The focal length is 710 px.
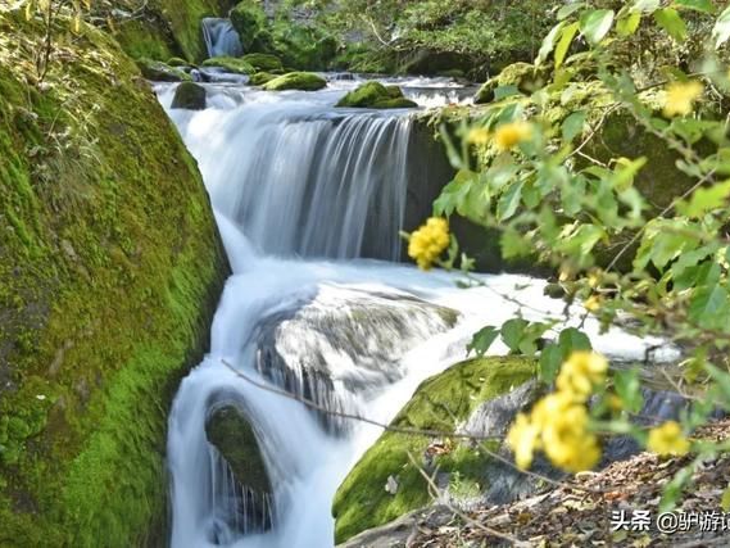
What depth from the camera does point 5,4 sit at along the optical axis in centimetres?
488

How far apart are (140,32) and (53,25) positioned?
9636mm

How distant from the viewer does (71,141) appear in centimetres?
408

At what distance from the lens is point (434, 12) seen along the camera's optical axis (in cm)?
1497

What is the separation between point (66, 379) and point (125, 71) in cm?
303

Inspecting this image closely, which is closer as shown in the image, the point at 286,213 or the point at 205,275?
the point at 205,275

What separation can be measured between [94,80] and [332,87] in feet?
25.0

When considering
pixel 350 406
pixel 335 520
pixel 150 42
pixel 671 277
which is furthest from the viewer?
pixel 150 42

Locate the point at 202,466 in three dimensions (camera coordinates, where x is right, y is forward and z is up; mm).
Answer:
(-951, 4093, -1123)

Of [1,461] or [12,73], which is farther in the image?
[12,73]

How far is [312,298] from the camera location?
19.4 ft

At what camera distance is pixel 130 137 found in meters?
4.88

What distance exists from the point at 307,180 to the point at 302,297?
244 centimetres

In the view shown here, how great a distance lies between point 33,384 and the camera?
3.12 meters

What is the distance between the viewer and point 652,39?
6.69 metres

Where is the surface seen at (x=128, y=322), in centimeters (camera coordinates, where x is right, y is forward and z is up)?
(-133, 395, -28)

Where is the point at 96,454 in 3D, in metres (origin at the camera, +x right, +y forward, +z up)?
(-1.27, 3.30, -0.86)

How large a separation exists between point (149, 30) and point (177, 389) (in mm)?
11798

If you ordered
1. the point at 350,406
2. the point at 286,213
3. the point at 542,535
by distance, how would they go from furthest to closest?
the point at 286,213 > the point at 350,406 > the point at 542,535

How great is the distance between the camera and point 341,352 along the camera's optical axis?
16.4ft

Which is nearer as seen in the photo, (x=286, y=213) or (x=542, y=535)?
(x=542, y=535)

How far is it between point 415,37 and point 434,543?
1303 cm

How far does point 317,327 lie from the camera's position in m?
5.23
